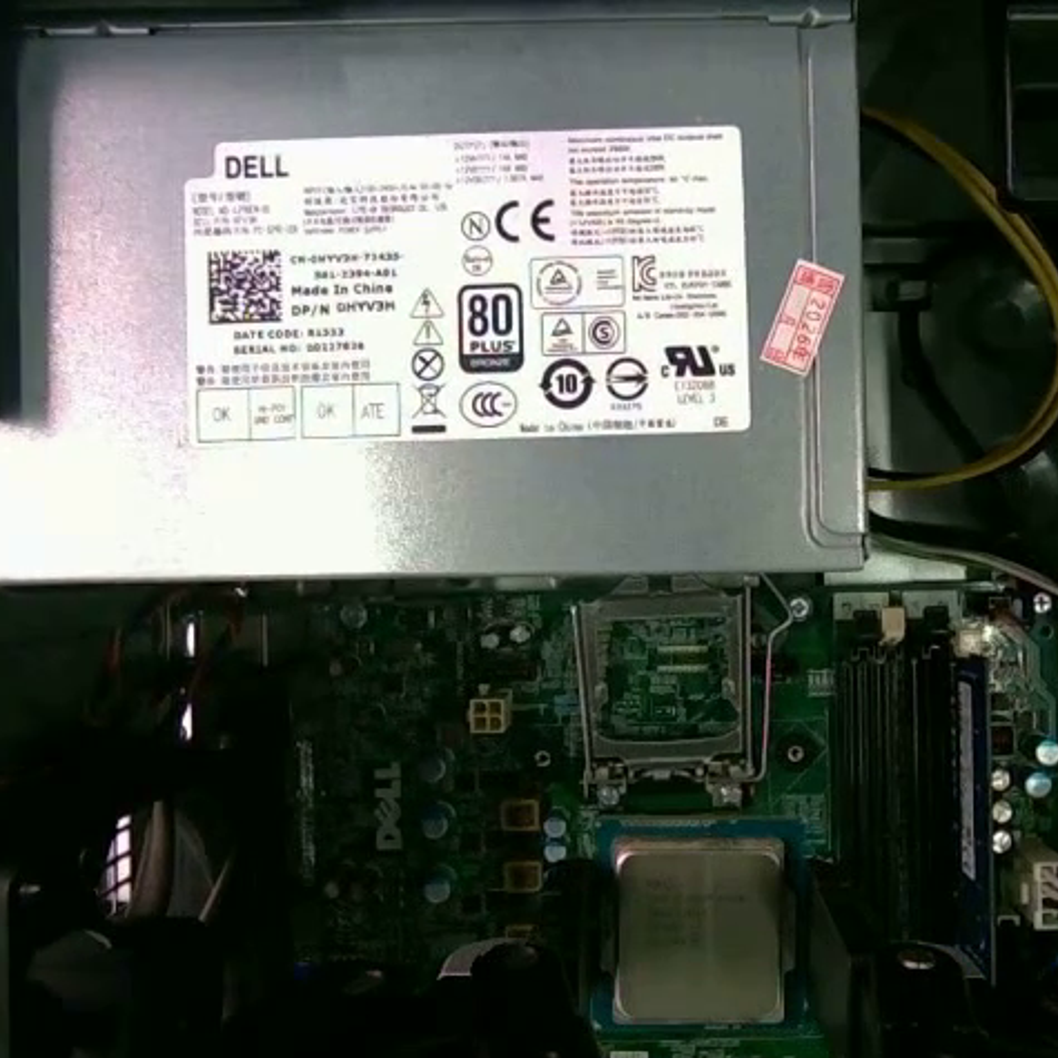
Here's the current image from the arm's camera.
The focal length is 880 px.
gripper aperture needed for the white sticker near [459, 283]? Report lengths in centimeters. 4.2 centimeters, roughly.
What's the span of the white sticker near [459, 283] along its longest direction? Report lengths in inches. It's 3.0 inches long.
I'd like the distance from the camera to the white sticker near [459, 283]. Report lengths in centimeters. Its depth is about 12.1 centimeters.
